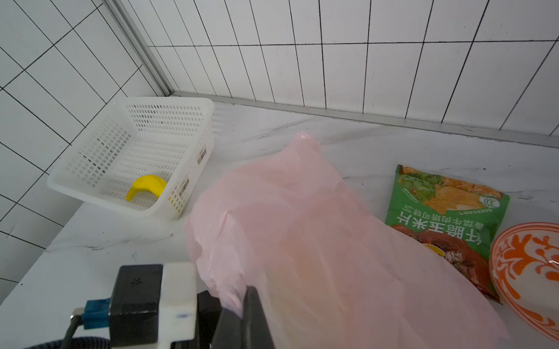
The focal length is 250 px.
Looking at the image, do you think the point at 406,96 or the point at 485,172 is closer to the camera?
the point at 485,172

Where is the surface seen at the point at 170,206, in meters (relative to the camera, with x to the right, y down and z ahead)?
(-0.203, 0.056, 0.437)

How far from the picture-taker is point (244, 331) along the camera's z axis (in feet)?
0.242

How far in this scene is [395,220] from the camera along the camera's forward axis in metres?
0.381

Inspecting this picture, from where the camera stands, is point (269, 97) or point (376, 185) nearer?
point (376, 185)

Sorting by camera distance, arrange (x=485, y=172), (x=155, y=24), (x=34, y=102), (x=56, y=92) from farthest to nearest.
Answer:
1. (x=155, y=24)
2. (x=56, y=92)
3. (x=34, y=102)
4. (x=485, y=172)

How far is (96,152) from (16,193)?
18.1cm

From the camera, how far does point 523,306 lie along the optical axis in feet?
1.046

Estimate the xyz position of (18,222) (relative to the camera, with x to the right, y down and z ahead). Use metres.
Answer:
(-0.598, 0.105, 0.493)

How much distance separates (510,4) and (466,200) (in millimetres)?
232

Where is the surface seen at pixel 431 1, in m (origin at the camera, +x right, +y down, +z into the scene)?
(0.206, -0.223, 0.366)

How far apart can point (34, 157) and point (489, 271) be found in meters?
0.826

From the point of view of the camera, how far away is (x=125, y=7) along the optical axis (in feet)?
1.885

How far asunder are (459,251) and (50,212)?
813 mm

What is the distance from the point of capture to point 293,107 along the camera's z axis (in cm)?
60.9

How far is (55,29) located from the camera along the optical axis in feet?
1.557

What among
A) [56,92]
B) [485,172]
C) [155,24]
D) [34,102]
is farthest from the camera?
[155,24]

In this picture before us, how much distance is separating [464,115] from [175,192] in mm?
524

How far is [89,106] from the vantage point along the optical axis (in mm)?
577

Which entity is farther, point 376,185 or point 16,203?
point 16,203

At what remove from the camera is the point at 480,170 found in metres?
0.426

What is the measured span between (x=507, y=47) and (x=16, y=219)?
944mm

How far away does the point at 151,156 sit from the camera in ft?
1.956
